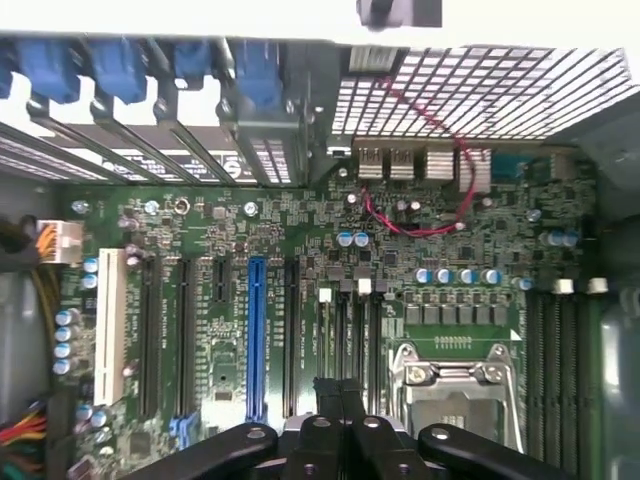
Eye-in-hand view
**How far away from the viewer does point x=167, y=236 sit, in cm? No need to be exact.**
Roughly 23 centimetres.

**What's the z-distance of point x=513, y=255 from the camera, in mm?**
Roughly 236 millimetres.

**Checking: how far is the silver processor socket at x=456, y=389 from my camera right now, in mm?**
Roughly 226 millimetres.

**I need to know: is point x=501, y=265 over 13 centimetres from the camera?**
Yes.

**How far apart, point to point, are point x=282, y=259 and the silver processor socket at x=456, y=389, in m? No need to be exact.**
Roughly 0.13 metres.

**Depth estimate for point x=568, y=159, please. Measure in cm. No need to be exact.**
Roughly 22 centimetres.

